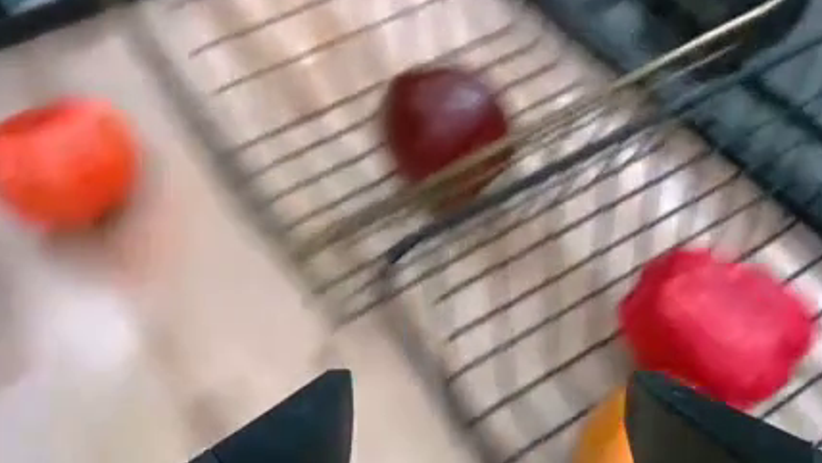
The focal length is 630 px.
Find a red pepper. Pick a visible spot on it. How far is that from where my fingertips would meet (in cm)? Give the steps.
Where the fingertips would meet: pixel (508, 404), depth ≈ 10.9 cm
Red pepper: pixel (715, 323), depth ≈ 27.0 cm
Forward = object depth − fingertip depth = 27.0 − 10.9 = 16.1 cm
Right of the fingertips ≈ 10.5 cm
Down from the fingertips ≈ -0.7 cm
Total distance = √(forward² + right² + down²) = √(16.1² + 10.5² + (-0.7)²) = 19.2 cm
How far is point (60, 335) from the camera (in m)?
0.342
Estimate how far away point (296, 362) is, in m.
0.333
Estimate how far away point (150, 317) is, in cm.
34.7
